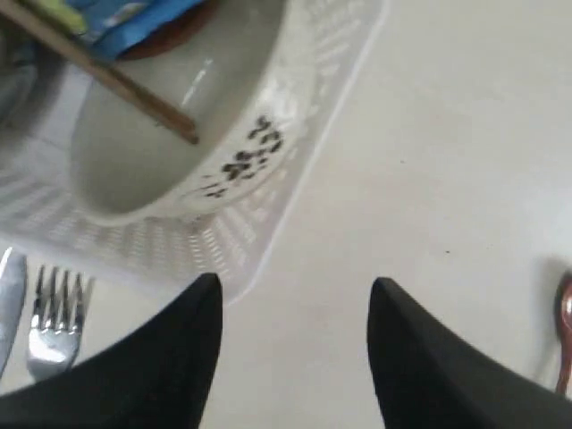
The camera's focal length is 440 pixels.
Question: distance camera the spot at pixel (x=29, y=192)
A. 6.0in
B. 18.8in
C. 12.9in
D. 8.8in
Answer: D.

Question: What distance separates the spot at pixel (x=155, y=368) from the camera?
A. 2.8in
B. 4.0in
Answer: A.

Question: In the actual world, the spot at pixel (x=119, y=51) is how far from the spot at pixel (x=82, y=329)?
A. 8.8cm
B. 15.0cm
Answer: B.

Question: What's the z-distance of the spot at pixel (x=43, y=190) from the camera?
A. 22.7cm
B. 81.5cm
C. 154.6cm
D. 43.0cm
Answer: A.

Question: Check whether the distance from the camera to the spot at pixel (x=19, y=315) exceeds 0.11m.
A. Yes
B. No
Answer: A.

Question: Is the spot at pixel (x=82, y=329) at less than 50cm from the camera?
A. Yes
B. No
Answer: A.

